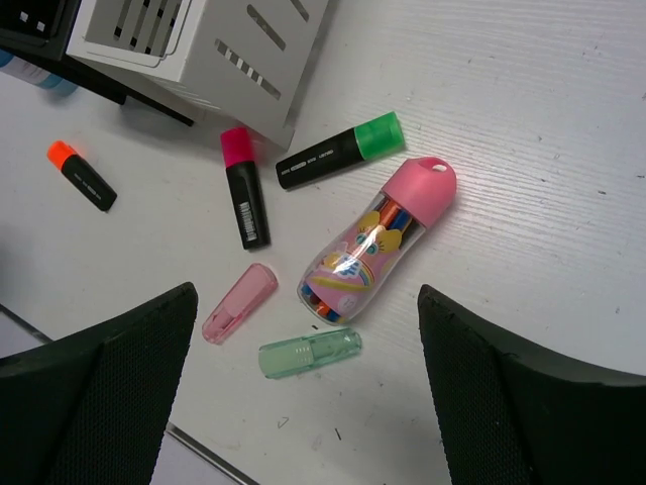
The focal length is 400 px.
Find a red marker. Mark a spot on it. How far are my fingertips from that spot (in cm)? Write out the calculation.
Where the fingertips would meet: at (306, 292), depth ≈ 14.9 cm
Red marker: at (244, 192), depth ≈ 33.4 cm
Forward = object depth − fingertip depth = 33.4 − 14.9 = 18.5 cm
Right of the fingertips ≈ -6.0 cm
Down from the fingertips ≈ -6.4 cm
Total distance = √(forward² + right² + down²) = √(18.5² + (-6.0)² + (-6.4)²) = 20.5 cm
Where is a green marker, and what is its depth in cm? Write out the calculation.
Pixel: (338, 152)
Opposite edges: (279, 179), (402, 129)
Span in pixels = √((402 − 279)² + (179 − 129)²) = 133 px
Actual span ≈ 10.5 cm
Depth = focal length × actual span ÷ span in pixels = 400 × 10.5 ÷ 133 = 31.6 cm
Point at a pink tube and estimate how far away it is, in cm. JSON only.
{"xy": [379, 243], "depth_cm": 25.9}
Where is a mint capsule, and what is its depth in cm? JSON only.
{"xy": [309, 354], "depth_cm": 30.3}
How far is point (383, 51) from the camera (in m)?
0.310
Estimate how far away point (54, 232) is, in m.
0.446
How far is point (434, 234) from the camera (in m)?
0.285
